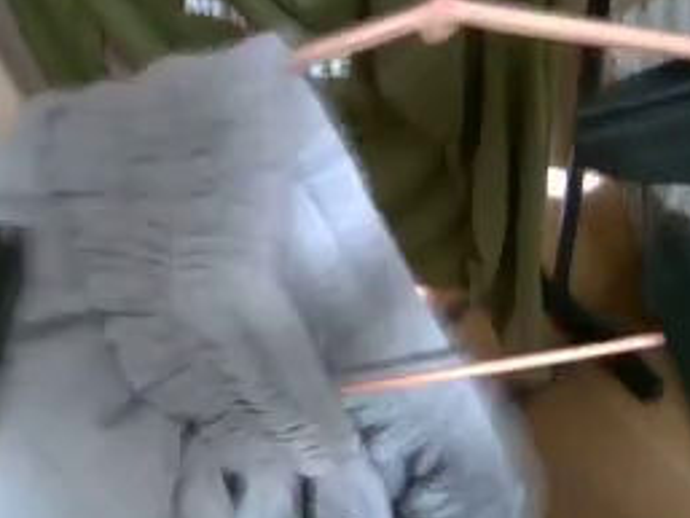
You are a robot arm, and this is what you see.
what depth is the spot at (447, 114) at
roughly 70.0 centimetres

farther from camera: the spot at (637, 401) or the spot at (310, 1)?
the spot at (637, 401)

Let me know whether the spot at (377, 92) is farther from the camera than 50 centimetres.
yes

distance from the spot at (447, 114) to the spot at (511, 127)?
roughly 5.1 centimetres

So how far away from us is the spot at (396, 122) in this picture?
roughly 73.8 centimetres

